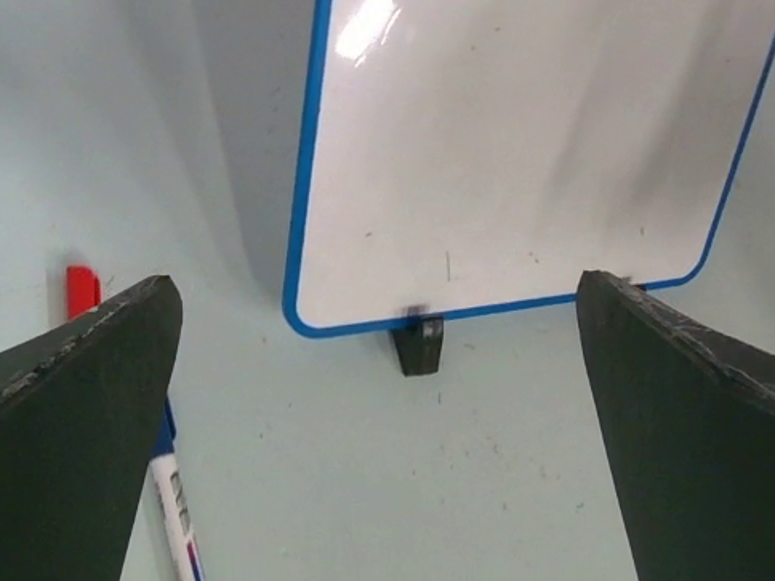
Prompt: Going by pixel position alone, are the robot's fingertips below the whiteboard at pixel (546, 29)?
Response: Yes.

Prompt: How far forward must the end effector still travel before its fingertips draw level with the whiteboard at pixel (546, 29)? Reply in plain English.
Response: The whiteboard is 19.2 centimetres ahead.

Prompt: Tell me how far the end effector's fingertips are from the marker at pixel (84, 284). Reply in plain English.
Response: I estimate 20.6 centimetres.

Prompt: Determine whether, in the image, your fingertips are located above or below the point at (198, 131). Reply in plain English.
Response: In the image, the fingertips are below the point at (198, 131).

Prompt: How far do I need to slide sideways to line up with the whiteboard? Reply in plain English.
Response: Maybe 7.9 centimetres to the right.

